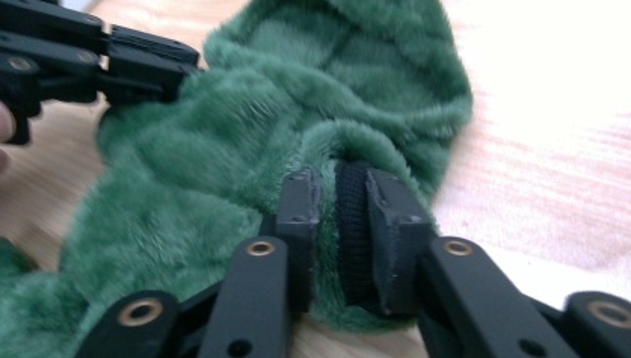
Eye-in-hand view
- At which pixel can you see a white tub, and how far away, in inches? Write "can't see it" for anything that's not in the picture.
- can't see it
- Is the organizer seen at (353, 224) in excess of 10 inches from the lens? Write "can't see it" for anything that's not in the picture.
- can't see it
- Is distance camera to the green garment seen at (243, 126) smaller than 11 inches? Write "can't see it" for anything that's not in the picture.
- yep
